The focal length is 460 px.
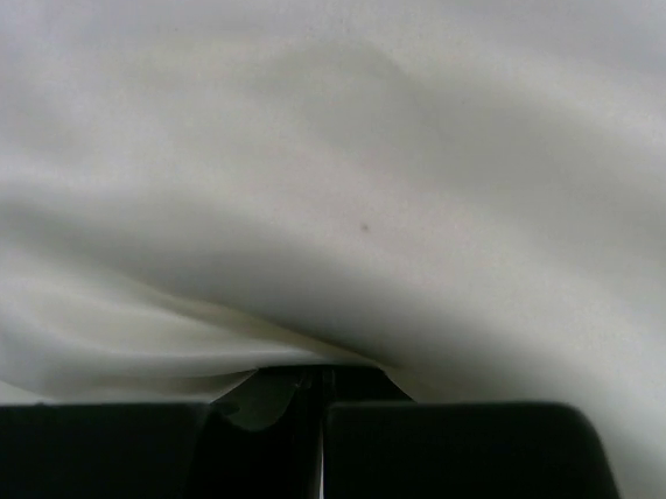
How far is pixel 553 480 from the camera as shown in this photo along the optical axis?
29 mm

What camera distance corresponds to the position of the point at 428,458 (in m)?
0.030

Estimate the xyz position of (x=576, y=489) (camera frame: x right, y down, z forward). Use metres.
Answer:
(0.016, 0.016, 0.029)

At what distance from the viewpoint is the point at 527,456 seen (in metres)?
0.030

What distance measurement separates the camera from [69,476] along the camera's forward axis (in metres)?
0.031

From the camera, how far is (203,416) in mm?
34

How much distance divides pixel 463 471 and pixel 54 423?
29 millimetres

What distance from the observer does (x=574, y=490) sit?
0.029 m

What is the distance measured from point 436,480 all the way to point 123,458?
2.1 cm

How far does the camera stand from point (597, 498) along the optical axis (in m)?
0.029

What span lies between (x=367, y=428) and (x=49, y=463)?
2.2 centimetres

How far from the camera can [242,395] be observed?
8.1cm

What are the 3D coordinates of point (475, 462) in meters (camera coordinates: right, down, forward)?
(0.010, 0.014, 0.030)

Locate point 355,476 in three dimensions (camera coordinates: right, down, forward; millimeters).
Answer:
(1, 15, 30)

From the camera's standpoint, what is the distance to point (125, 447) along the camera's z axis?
3.2 cm
